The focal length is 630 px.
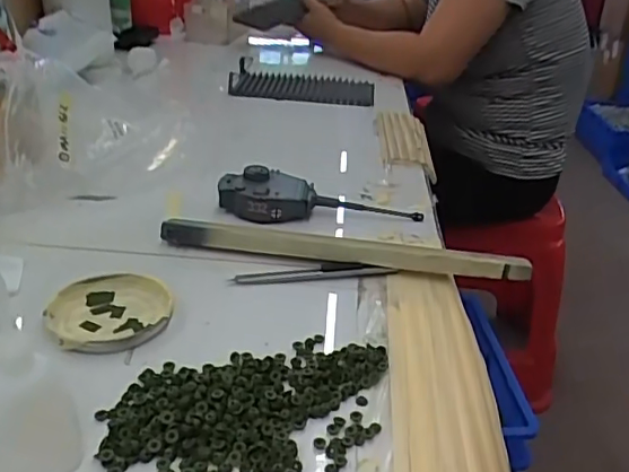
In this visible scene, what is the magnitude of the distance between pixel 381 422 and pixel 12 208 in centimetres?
38.4

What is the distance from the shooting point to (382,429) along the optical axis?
1.163 ft

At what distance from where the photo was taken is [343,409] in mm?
369

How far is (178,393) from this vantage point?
0.356 meters

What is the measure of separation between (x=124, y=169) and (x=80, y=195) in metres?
0.056

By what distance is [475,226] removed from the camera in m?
1.282

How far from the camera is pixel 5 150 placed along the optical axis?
1.879 feet

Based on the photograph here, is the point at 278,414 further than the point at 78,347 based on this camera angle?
No

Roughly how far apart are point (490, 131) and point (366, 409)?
3.148 ft

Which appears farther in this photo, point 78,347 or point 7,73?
point 7,73

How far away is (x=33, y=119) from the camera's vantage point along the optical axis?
1.927 feet

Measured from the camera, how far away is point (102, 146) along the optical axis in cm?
63.5

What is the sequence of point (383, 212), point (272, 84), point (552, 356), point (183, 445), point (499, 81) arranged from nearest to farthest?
point (183, 445) < point (383, 212) < point (272, 84) < point (499, 81) < point (552, 356)

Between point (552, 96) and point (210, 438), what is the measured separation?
1113 millimetres

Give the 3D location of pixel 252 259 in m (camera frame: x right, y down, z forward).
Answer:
(-0.050, 0.019, 0.516)

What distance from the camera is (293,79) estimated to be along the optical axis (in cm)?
96.6

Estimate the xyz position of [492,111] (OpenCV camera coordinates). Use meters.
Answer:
(0.345, -0.241, 1.208)

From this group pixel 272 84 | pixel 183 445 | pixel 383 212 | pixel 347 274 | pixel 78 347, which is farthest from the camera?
pixel 272 84

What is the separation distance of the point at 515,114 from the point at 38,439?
3.658 feet

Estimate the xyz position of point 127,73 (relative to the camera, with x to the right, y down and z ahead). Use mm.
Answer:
(-293, -253, 1006)

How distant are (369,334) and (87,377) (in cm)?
18.2

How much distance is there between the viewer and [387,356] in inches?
16.17
